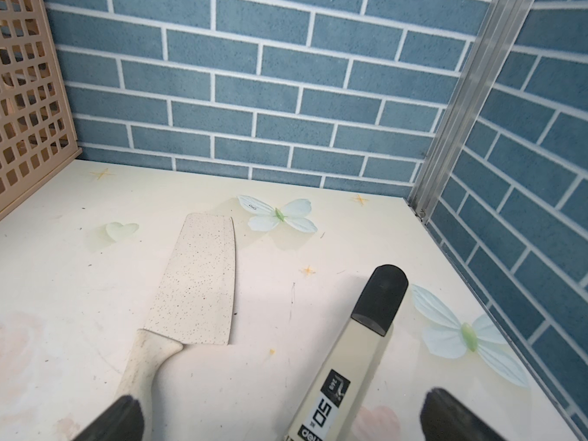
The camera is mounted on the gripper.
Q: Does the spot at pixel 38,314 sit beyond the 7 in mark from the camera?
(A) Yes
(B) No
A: A
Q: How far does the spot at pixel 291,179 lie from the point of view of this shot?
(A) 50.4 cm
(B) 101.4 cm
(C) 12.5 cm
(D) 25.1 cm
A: A
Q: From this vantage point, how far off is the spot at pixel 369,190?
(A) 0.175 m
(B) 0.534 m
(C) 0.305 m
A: B
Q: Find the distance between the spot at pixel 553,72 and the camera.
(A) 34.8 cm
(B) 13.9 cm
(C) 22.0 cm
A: A
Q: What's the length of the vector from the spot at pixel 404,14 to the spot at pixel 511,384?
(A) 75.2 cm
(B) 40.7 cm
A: B
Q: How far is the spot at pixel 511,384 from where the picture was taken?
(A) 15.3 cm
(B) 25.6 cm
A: B
